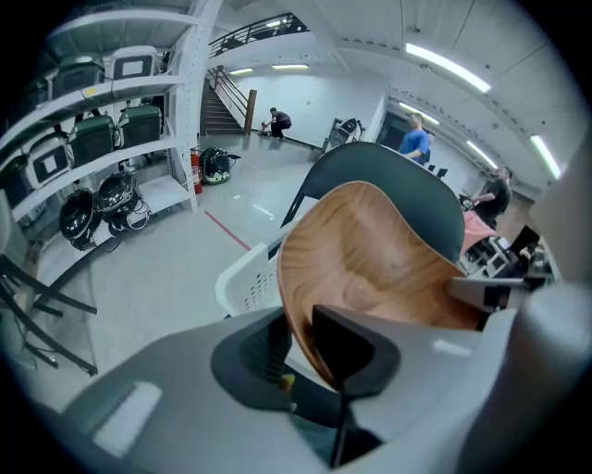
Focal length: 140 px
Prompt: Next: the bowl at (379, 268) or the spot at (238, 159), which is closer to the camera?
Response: The bowl at (379, 268)

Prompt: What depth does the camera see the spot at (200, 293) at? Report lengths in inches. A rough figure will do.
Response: 25 in

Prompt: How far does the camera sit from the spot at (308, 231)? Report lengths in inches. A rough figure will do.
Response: 7 in

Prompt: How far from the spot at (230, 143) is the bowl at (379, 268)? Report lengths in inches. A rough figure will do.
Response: 145 in

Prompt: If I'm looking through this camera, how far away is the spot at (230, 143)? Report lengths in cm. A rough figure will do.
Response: 263 cm

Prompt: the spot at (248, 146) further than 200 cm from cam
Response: Yes

